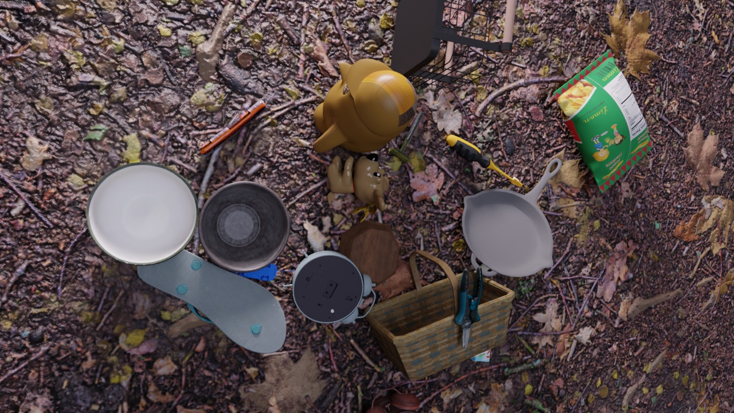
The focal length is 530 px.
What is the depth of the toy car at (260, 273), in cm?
90.8
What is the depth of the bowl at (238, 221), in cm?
86.4
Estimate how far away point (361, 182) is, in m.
0.88
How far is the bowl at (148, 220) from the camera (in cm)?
79.8
